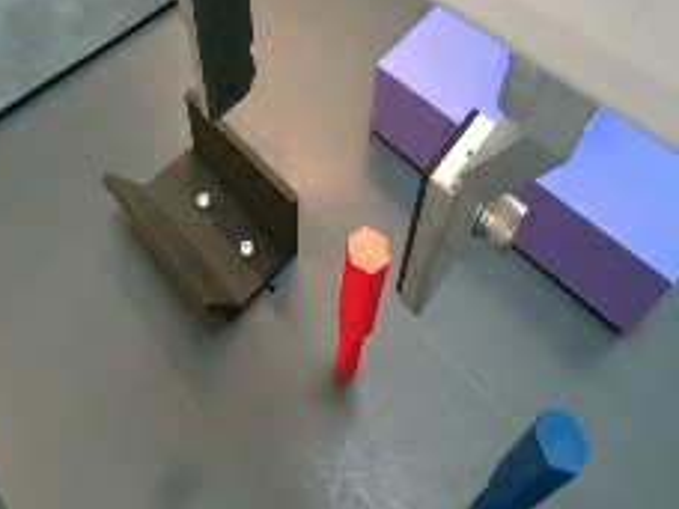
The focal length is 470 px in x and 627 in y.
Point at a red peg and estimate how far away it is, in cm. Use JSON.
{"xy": [367, 257], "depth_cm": 23.4}
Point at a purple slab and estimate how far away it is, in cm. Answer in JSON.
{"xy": [603, 224], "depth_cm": 30.3}
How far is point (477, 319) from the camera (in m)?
0.334
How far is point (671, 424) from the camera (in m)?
0.302
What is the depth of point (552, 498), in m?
0.282
